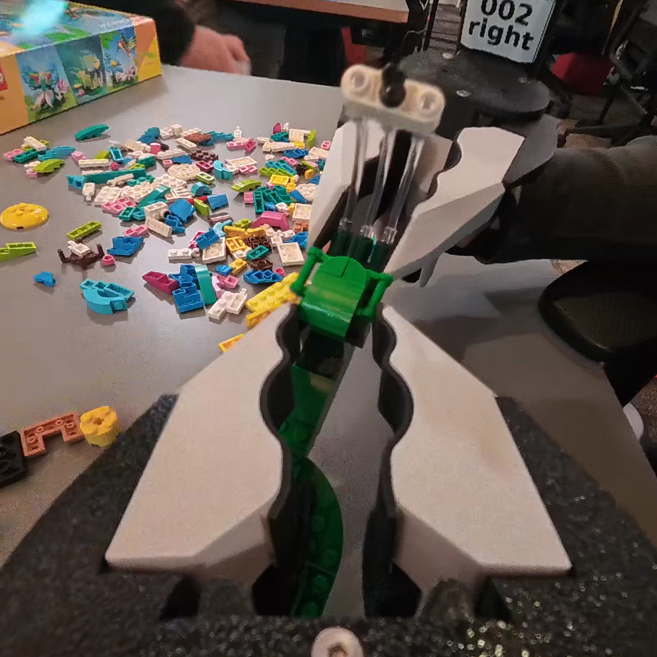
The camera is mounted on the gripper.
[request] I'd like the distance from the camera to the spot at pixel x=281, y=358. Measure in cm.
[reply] The depth of the spot at pixel x=281, y=358 is 10.5 cm.
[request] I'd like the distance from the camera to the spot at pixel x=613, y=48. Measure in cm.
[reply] The depth of the spot at pixel x=613, y=48 is 233.4 cm.
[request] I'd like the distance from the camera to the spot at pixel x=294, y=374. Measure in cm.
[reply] The depth of the spot at pixel x=294, y=374 is 14.2 cm.
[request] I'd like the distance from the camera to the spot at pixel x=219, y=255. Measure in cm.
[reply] The depth of the spot at pixel x=219, y=255 is 31.4 cm.
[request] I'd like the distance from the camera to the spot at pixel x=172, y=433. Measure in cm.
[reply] The depth of the spot at pixel x=172, y=433 is 8.4 cm.
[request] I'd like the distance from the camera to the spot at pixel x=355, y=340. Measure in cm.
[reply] The depth of the spot at pixel x=355, y=340 is 14.0 cm.
